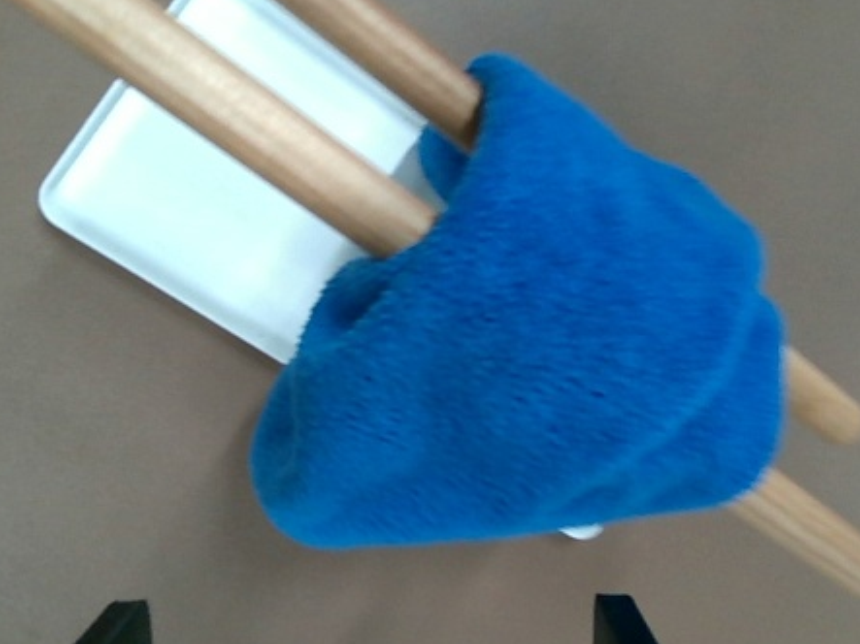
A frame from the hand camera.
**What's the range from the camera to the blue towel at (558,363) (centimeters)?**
13.9

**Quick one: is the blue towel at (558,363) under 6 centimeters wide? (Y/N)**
N

